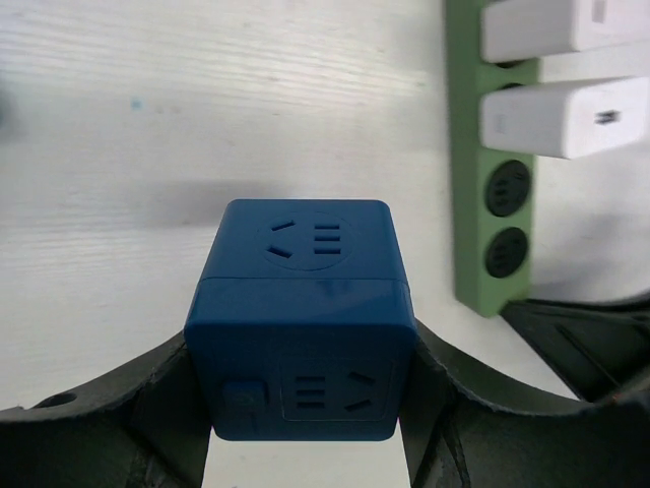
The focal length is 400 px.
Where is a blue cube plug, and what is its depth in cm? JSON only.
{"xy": [301, 334], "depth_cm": 9.7}
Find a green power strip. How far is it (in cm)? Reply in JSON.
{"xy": [485, 294], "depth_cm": 27.3}
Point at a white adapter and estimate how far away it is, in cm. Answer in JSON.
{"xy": [565, 119], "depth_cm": 17.5}
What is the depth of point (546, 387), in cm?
38.4
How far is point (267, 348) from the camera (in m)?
0.099
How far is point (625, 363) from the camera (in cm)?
25.1
